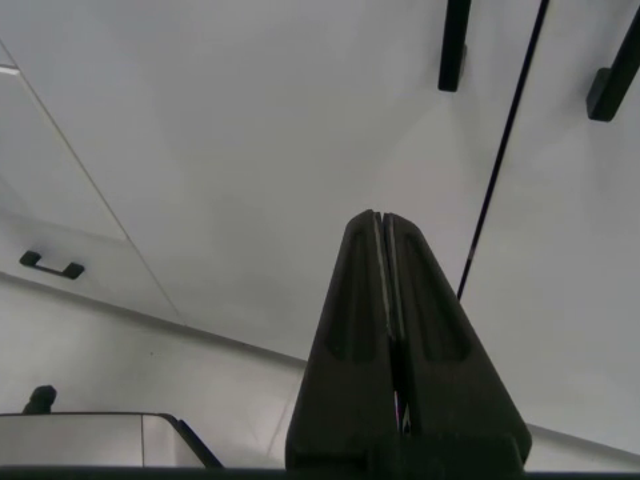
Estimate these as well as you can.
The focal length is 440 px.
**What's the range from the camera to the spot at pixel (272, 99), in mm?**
306 mm

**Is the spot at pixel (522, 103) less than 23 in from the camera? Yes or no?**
yes

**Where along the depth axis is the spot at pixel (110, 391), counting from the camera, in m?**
0.775 m

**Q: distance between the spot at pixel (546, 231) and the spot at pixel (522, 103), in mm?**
116 mm

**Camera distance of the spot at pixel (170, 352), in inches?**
31.7 in

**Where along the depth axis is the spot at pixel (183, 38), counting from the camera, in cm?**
29.0 cm

